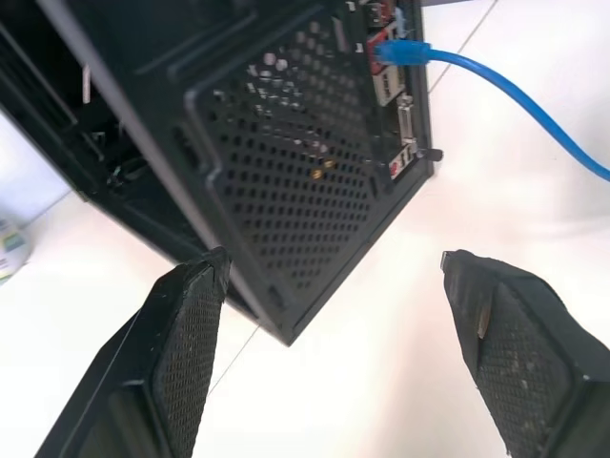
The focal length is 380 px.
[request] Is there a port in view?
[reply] yes
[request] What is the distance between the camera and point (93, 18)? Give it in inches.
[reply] 4.4 in
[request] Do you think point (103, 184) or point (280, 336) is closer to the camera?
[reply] point (280, 336)
